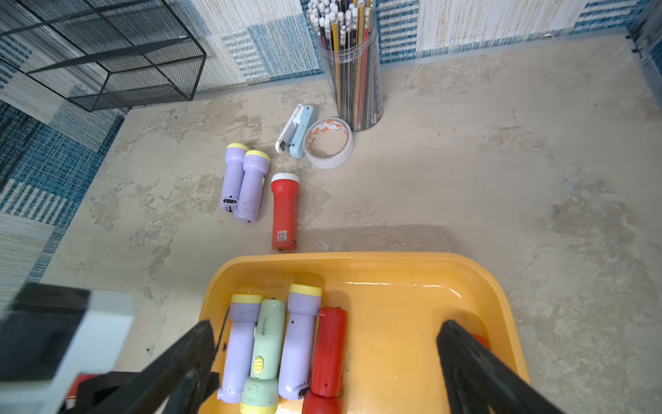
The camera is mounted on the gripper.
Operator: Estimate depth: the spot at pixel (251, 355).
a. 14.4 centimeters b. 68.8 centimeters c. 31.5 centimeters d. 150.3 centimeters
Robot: c.
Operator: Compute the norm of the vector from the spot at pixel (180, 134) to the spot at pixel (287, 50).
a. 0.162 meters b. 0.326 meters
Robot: b.
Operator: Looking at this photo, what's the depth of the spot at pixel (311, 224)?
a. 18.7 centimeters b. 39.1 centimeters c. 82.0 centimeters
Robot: b.
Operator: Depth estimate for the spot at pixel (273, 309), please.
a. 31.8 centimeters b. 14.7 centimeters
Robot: a.
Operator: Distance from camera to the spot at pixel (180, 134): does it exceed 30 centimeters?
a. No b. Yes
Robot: b.
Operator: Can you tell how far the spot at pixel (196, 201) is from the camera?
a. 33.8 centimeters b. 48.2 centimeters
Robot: b.
